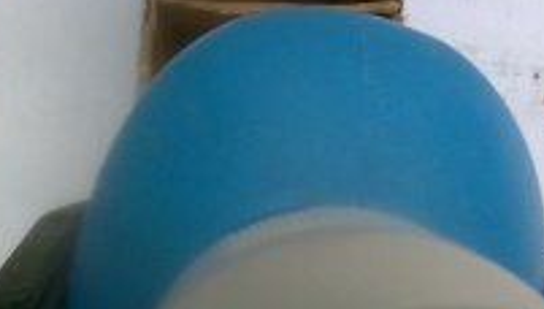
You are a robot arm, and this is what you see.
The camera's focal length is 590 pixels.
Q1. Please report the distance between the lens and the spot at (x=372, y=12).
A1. The spot at (x=372, y=12) sits about 9 inches away.

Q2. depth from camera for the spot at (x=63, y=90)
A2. I'd estimate 15 inches.

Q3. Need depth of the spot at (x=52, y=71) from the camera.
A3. The spot at (x=52, y=71) sits about 15 inches away.

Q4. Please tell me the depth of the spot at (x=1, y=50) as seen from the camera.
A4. 15 inches, roughly.

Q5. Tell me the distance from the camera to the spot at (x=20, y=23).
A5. About 15 inches from the camera.

